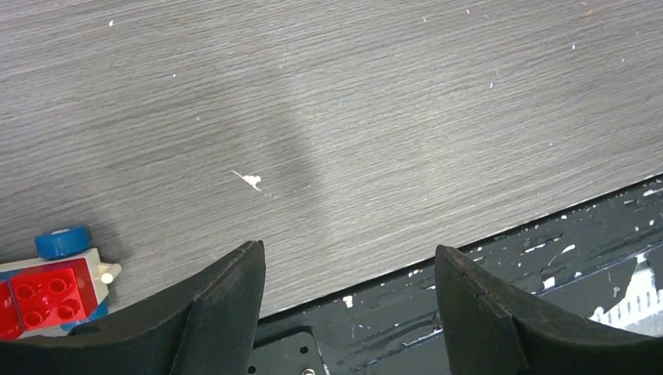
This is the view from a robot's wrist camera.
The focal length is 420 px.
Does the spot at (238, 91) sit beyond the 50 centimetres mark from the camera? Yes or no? No.
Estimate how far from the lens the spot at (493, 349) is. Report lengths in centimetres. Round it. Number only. 8
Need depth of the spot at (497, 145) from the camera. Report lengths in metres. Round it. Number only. 0.32
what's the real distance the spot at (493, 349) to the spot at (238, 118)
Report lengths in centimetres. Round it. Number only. 24
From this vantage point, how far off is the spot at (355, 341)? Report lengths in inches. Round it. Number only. 13
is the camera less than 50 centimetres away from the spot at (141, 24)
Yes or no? Yes.
